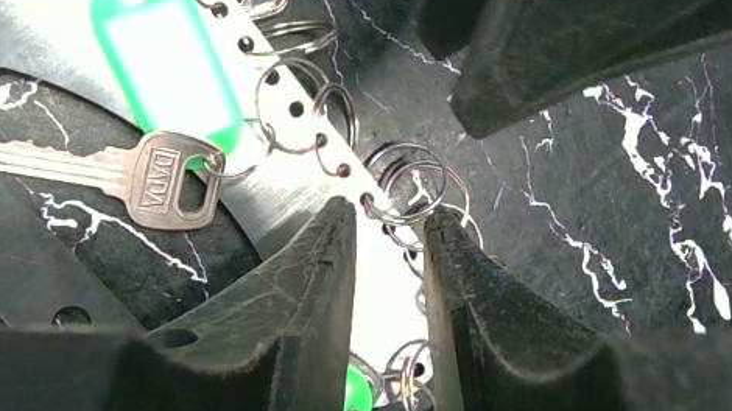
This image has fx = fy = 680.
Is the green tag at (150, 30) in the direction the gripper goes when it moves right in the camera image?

No

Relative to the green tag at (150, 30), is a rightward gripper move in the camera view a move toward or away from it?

Away from

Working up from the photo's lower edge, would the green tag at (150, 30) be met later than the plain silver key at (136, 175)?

Yes

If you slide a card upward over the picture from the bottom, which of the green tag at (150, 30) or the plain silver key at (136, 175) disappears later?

The green tag

